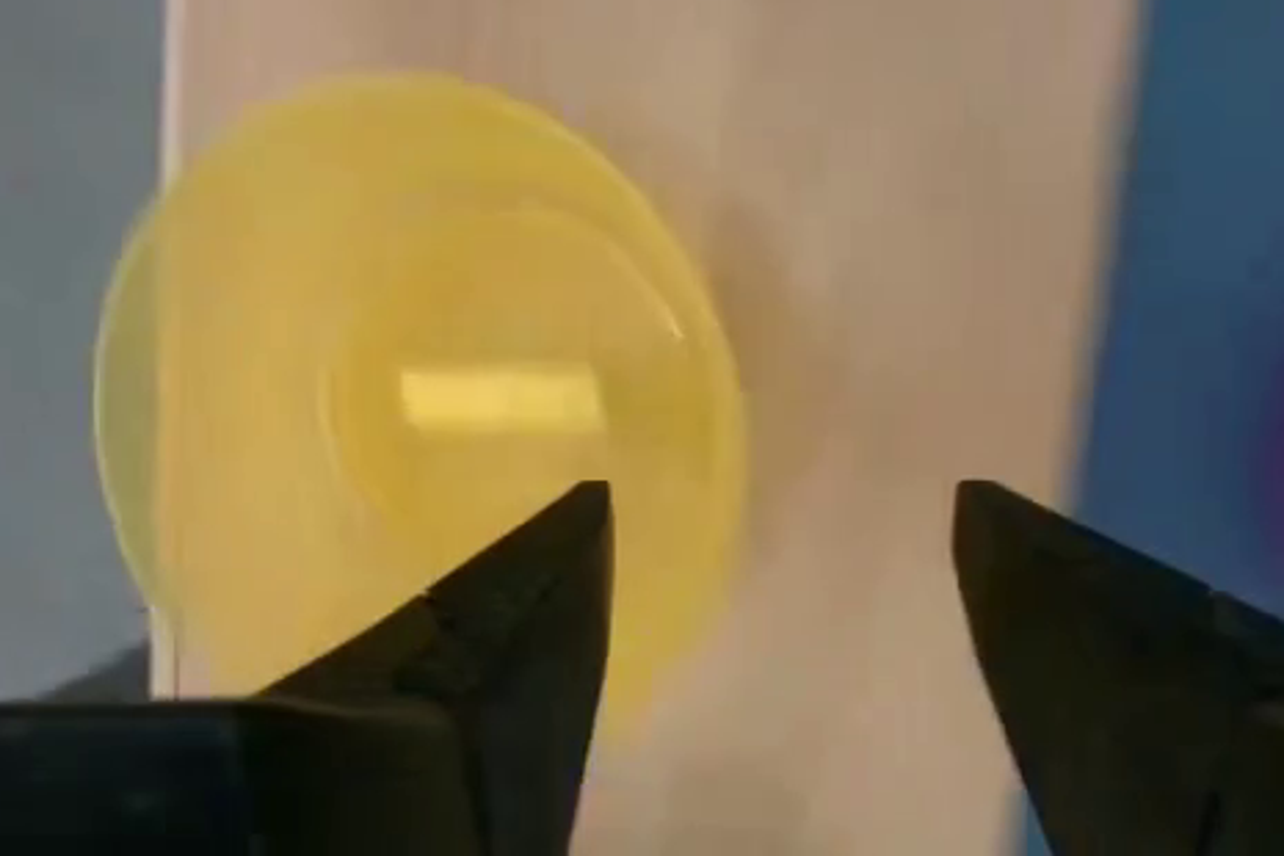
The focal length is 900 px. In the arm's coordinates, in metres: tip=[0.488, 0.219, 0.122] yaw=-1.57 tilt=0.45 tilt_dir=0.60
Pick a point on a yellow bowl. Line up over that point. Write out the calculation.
Yellow bowl: at (423, 415)
Going straight down, the gripper lands at: (850, 469)
Gap right in the picture: about -0.095 m
Gap up in the picture: about 0.010 m
Picture right, in the arm's axes = (cos(yaw), sin(yaw)) = (cos(-1.57), sin(-1.57)) = (0.001, -1.000)
Picture up, in the arm's axes = (-sin(yaw), cos(yaw)) = (1.000, 0.001)
Move = gap right * picture right + gap up * picture up = -0.095 * (0.001, -1.000) + 0.010 * (1.000, 0.001) = (0.010, 0.095) m
Goal = tip + move = (0.488, 0.219) + (0.010, 0.095) = (0.498, 0.314) m
Length of the move = sqrt(0.010^2 + 0.095^2) = 0.096 m
Lined up already (within 0.02 m)? 0.096 >= 0.02, so no
